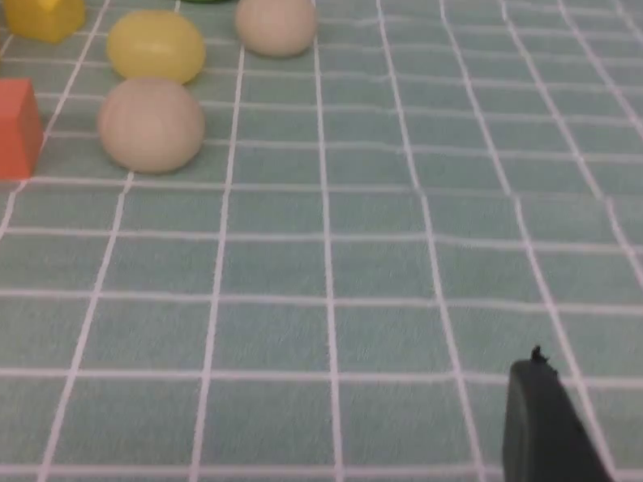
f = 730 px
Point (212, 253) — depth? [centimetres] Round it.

33 centimetres

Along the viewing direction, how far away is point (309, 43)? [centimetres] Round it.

47 centimetres

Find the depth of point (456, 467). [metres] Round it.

0.25 metres

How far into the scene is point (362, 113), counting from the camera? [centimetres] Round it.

43 centimetres

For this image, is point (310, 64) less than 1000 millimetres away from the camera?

Yes

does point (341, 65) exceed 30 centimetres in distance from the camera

Yes

